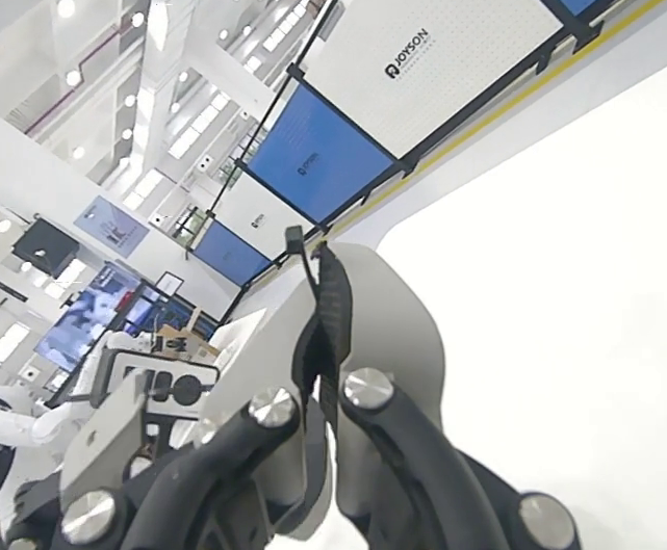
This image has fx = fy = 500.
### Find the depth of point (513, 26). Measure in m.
Roughly 2.376 m.

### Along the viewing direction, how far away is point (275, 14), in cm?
Roughly 705.4 cm.

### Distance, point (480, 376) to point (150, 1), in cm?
Roughly 810.4 cm.

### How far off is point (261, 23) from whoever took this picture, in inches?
Roughly 275.9 in.

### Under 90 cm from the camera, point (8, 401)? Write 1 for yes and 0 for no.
0

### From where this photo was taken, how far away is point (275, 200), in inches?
Roughly 170.8 in.

